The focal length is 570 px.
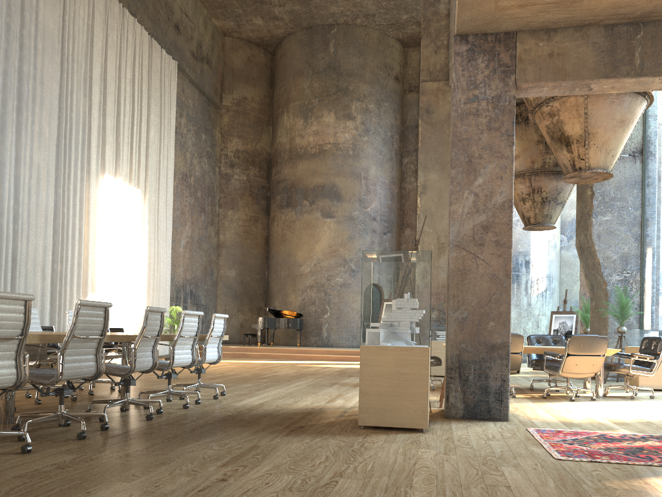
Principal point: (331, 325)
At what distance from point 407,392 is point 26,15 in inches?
421

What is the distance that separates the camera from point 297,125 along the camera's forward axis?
2016 cm

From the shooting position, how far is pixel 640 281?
1132cm

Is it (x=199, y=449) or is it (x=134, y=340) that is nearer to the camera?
(x=199, y=449)

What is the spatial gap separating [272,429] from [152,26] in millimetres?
14821

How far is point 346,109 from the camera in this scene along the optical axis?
19.7 metres

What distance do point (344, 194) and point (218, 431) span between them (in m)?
16.0

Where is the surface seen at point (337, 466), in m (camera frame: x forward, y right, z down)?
(3.51, 0.04, 0.87)

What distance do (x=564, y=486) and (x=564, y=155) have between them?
8163 mm

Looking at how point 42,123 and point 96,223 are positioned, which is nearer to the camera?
point 42,123

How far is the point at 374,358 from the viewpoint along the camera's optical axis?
193 inches

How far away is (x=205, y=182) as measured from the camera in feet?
63.6

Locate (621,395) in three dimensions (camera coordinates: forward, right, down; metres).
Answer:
(8.57, 4.38, 1.05)

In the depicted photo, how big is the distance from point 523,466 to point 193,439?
7.72ft

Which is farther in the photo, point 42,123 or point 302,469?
point 42,123

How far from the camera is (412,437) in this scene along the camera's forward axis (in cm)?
455

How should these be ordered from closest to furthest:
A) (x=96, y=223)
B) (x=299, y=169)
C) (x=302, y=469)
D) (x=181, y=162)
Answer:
(x=302, y=469)
(x=96, y=223)
(x=181, y=162)
(x=299, y=169)

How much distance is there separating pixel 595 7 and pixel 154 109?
12.9 m

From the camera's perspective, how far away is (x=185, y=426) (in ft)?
15.8

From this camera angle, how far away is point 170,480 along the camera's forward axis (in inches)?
121

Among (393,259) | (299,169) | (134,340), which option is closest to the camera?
(134,340)

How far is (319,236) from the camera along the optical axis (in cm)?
1969

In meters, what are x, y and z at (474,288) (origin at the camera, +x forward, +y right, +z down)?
(5.65, 1.42, -0.36)
